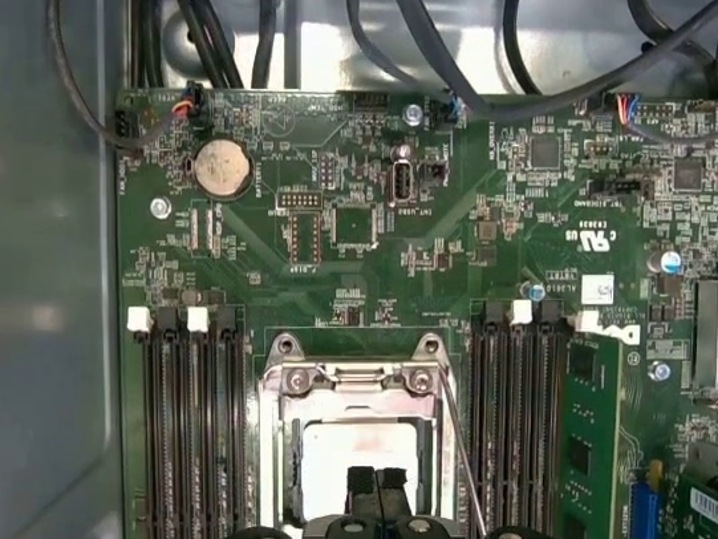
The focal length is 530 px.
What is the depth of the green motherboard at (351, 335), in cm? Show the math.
Physical size ≈ 22.5 cm
Edges: (123, 335), (697, 336)
Size in pixels = √((697 − 123)² + (336 − 335)²) = 574 px
Distance from the camera = focal length × physical size / size in pixels = 530 × 22.5 / 574 = 20.8 cm
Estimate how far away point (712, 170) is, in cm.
20.6
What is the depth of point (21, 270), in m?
0.139
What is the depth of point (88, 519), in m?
0.177
